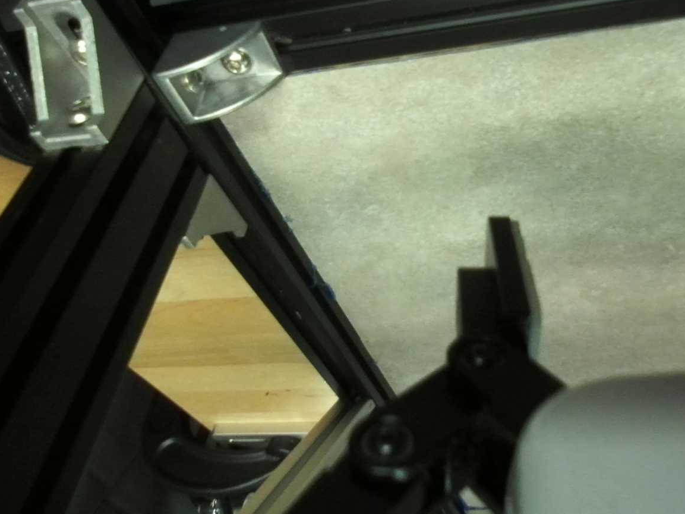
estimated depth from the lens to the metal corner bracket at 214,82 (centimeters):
19.5
